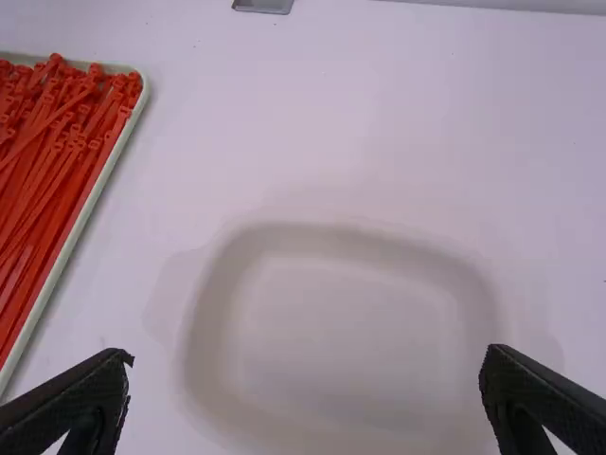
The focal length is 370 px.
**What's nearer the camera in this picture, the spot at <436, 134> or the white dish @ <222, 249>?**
The white dish @ <222, 249>.

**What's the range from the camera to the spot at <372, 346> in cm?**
Looks like 24.4 centimeters.

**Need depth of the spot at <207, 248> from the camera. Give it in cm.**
28.5 centimeters or so.

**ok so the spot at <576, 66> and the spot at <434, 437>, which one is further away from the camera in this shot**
I think the spot at <576, 66>.

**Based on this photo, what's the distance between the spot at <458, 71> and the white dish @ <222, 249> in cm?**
Roughly 26.3 centimeters.

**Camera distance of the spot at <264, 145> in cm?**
The camera is 31.9 centimeters from the spot at <264, 145>.

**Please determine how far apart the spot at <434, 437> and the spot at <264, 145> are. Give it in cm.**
They're about 24.7 centimeters apart.

